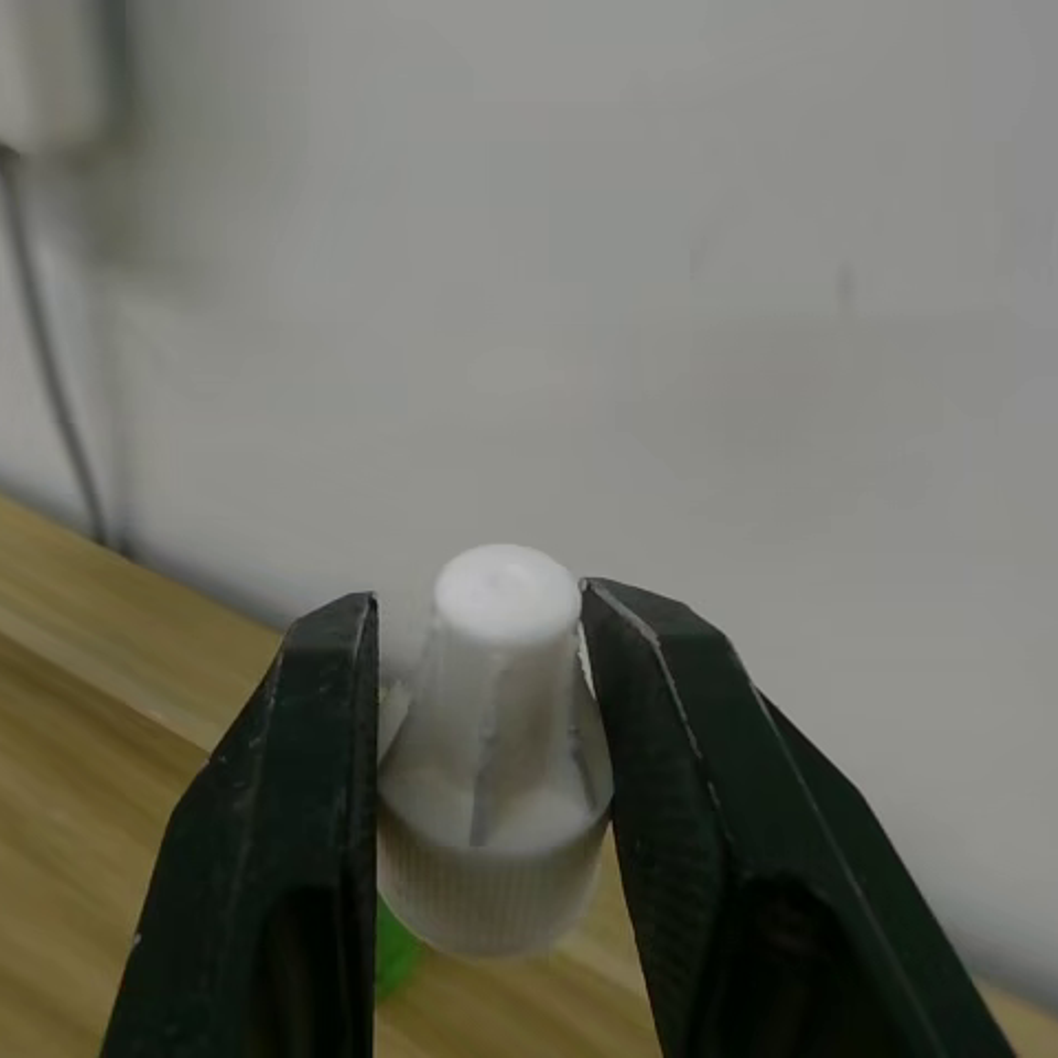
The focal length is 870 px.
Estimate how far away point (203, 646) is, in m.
0.311
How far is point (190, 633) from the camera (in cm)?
31.5
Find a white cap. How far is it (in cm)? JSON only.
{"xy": [492, 739], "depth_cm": 8.1}
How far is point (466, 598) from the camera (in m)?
0.081
